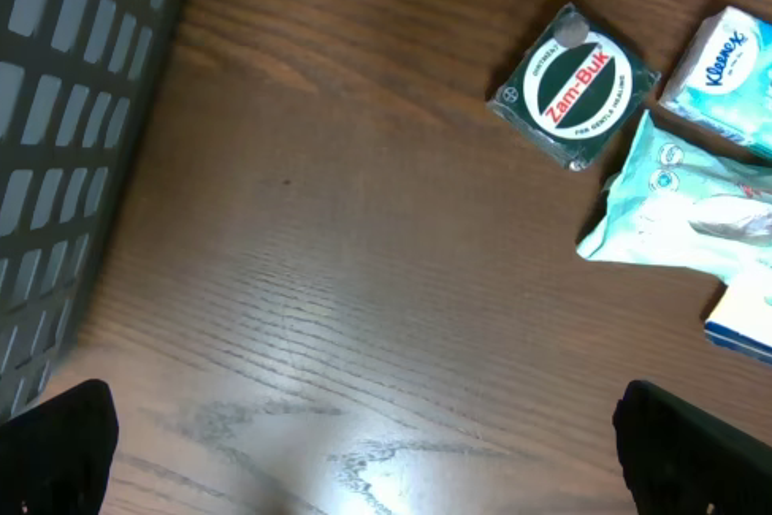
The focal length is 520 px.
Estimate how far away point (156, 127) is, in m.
0.30
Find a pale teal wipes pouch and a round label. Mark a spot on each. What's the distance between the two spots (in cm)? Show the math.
Pale teal wipes pouch: at (685, 192), depth ≈ 25.9 cm
Round label: at (576, 81), depth ≈ 26.7 cm
Difference across the image ≈ 7.9 cm
Depth difference = 26.7 - 25.9 = 0.8 cm
Total distance = √(difference across the image² + depth difference²) = √(7.9² + 0.8²) = 7.9 cm
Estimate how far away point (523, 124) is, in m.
0.27
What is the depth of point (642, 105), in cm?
28.5
